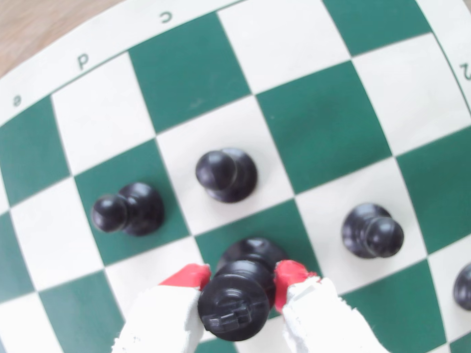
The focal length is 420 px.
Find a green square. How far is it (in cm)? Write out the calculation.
Pixel: (318, 110)
Edge pixels: (304, 77), (344, 174)
Apparent span = sqrt((344 - 304)^2 + (174 - 77)^2) = 105 px
Physical span: about 3.6 cm
Distance from the camera = focal length * physical span / apparent span = 420 * 3.6 / 105 = 14.4 cm
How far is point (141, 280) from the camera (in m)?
0.146
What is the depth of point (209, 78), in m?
0.143
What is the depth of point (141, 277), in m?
0.146
